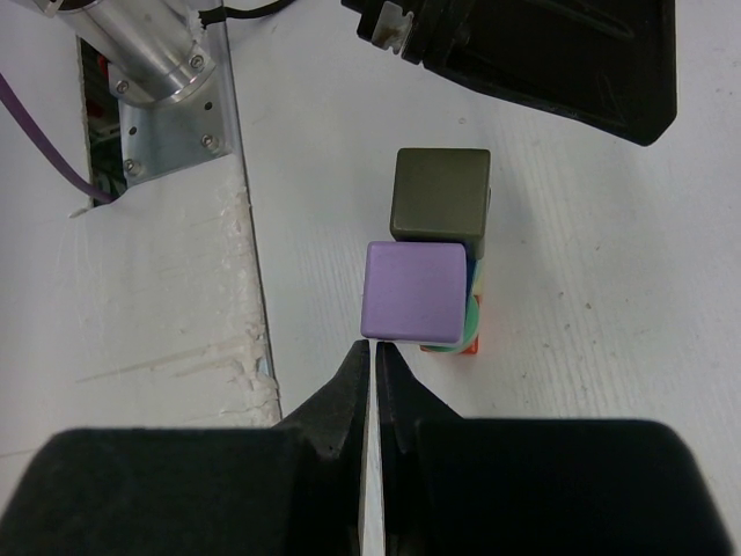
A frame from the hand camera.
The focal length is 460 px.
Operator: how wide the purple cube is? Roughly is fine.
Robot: ~3 cm
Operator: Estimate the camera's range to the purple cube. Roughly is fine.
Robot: ~13 cm
